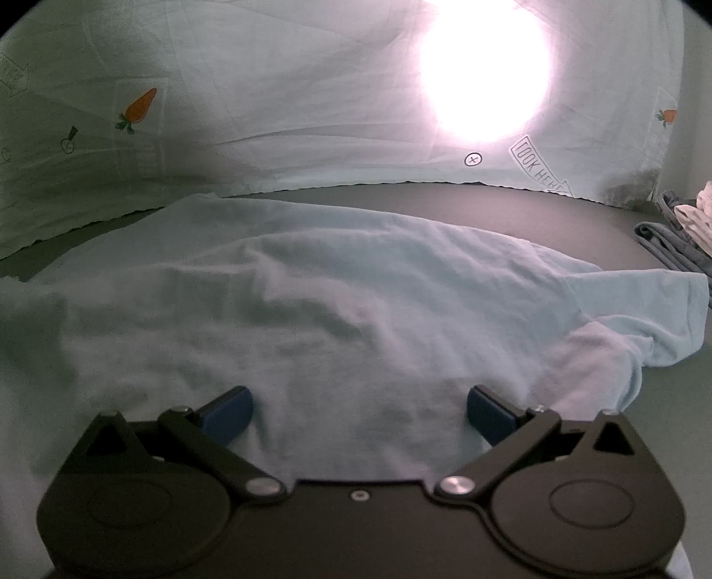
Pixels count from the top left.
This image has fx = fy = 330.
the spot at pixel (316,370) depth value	17cm
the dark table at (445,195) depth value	39cm
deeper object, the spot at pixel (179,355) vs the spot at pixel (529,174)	the spot at pixel (529,174)
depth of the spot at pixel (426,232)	23cm
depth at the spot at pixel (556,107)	37cm
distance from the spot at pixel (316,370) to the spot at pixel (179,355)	8cm
